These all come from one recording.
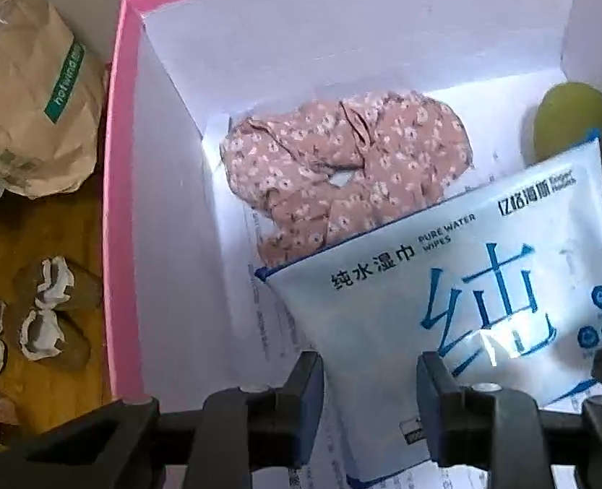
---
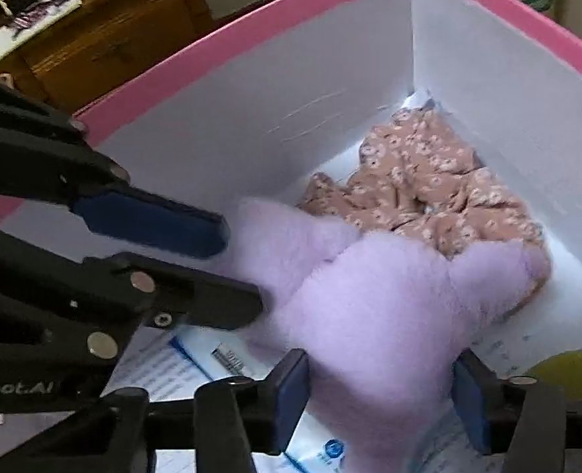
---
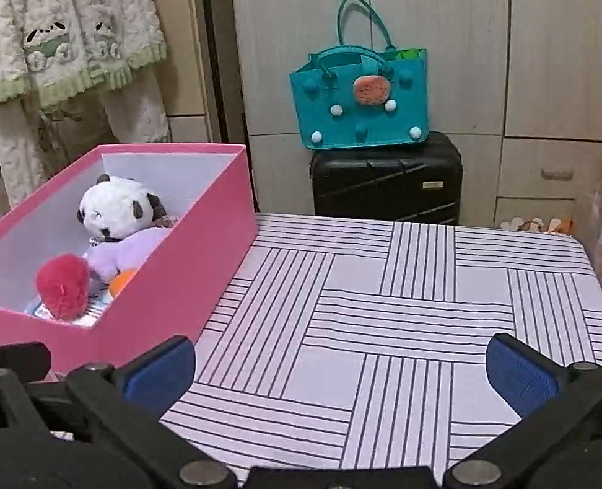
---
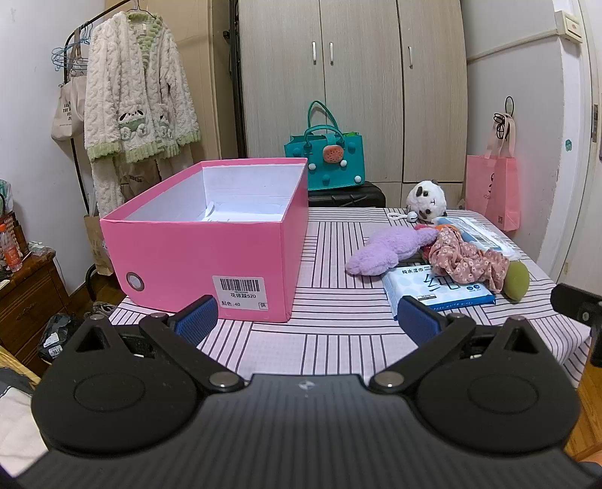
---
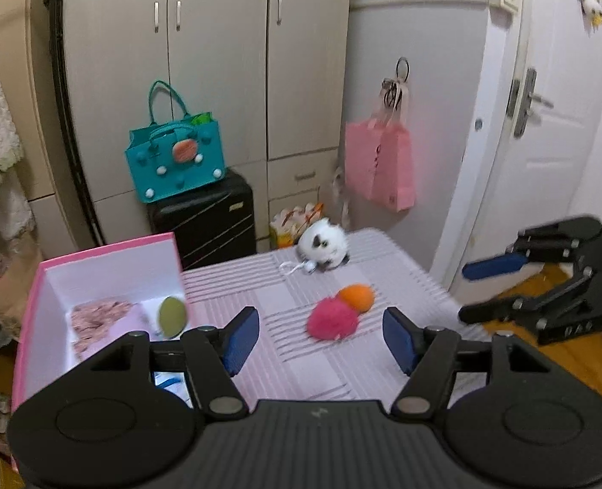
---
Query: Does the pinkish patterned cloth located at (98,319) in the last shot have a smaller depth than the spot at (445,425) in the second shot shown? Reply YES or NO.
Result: NO.
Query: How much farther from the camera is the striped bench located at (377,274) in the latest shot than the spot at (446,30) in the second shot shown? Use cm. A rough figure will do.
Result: 31
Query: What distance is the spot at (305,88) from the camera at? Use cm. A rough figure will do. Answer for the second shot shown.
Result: 22
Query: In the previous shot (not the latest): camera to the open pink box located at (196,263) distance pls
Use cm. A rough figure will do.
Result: 25
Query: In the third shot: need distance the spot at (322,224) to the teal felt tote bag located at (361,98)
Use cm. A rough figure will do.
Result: 52
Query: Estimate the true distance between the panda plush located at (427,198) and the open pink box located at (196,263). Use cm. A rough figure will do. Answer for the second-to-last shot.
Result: 38
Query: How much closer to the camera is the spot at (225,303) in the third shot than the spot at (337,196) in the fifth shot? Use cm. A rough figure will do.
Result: 93
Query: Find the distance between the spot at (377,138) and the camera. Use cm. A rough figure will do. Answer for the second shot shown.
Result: 23
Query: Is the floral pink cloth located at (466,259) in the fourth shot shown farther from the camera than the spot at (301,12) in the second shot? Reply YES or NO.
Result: YES.
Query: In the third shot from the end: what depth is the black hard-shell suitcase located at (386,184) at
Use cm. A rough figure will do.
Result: 103
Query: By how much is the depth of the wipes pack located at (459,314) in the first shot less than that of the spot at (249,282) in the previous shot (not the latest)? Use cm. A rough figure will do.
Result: 9
